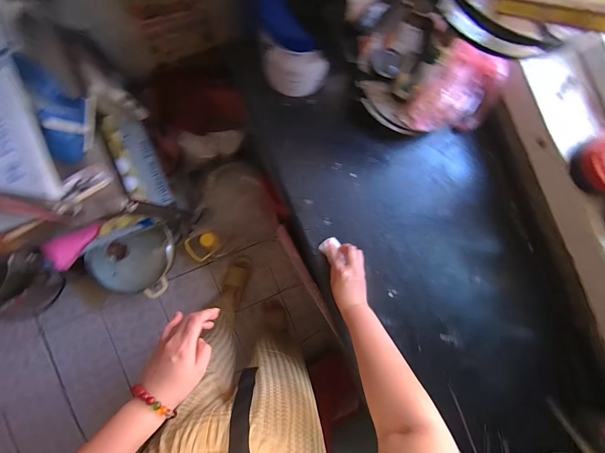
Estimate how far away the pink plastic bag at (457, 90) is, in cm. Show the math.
Edge pixels: (472, 46), (416, 130)
True size ≈ 20.5 cm
Size in pixels = √((472 - 416)² + (130 - 46)²) = 101 px
Focal length ≈ 290 px
Depth = focal length × true size / size in pixels = 290 × 20.5 / 101 = 58.9 cm
